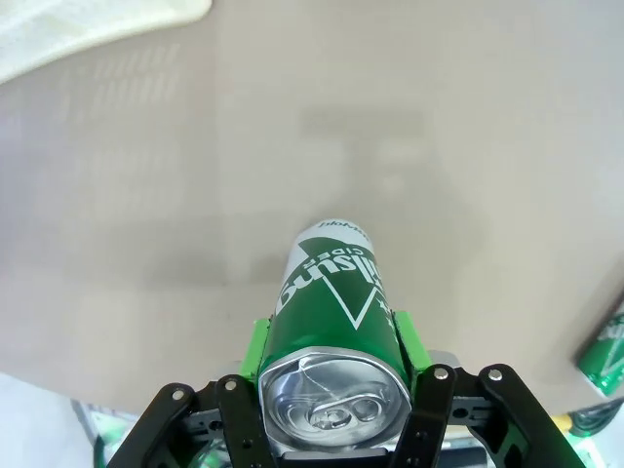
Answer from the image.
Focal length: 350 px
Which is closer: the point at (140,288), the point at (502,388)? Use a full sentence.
Checking the point at (140,288) against the point at (502,388), the one with less depth is the point at (502,388).
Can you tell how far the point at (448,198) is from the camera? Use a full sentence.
The range from the camera to the point at (448,198) is 232 millimeters.
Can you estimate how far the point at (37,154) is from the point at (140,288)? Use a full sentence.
The point at (140,288) and the point at (37,154) sit about 159 millimeters from each other.
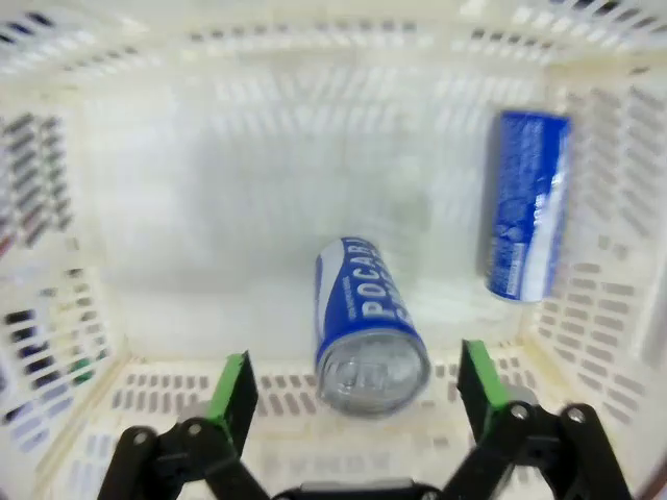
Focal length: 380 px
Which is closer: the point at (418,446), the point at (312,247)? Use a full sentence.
Checking the point at (418,446) against the point at (312,247), the one with less depth is the point at (418,446).
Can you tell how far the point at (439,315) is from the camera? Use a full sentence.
The range from the camera to the point at (439,315) is 298 millimeters.
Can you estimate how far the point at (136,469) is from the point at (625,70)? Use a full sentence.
The point at (625,70) and the point at (136,469) sit about 283 millimeters from each other.
